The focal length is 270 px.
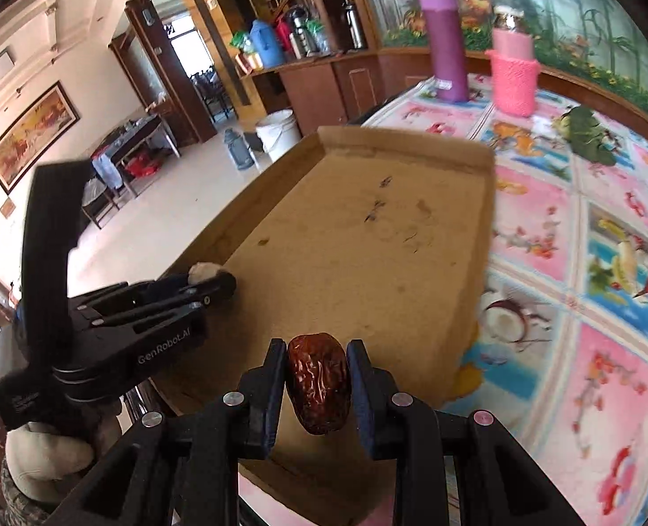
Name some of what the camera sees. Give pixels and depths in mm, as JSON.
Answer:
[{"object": "wrinkled brown date", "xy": [318, 382], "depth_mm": 97}]

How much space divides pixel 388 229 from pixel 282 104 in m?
2.086

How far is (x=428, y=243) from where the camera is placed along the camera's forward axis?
0.194 metres

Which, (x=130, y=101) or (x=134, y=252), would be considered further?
(x=130, y=101)

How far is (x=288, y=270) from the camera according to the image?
209 mm

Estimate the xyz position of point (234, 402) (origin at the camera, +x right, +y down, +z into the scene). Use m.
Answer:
(-0.027, 0.042, 0.071)

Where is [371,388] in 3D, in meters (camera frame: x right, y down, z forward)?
(0.016, 0.041, 0.081)

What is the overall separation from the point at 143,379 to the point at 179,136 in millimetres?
4162

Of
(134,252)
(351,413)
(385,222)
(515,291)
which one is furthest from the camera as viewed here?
(134,252)

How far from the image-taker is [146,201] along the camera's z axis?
2.451 metres

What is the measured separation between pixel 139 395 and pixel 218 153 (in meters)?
2.924

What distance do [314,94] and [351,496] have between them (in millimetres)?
1668

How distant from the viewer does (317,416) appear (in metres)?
0.093

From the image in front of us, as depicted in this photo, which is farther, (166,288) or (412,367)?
(166,288)

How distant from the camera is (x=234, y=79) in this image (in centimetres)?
170.2

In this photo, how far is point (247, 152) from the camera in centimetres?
203.9

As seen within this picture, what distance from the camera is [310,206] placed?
25.7cm

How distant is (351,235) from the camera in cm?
21.7
